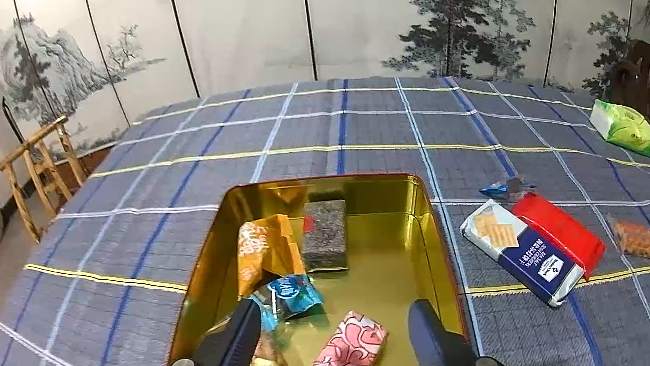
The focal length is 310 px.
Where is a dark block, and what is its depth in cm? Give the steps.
Position in the image: (325, 236)
Edge pixels: (302, 234), (347, 233)
Apparent span = √((347 − 302)² + (234 − 233)²) = 45 px
Actual span ≈ 3.6 cm
Distance = focal length × actual span / apparent span = 310 × 3.6 / 45 = 24.8 cm
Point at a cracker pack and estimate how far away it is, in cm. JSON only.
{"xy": [520, 250], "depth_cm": 23.1}
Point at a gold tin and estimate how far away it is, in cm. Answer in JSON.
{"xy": [387, 253], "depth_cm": 26.4}
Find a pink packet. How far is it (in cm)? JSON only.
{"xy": [352, 348], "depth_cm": 18.0}
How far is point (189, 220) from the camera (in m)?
0.319
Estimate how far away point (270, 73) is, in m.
1.053
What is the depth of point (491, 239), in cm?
24.5
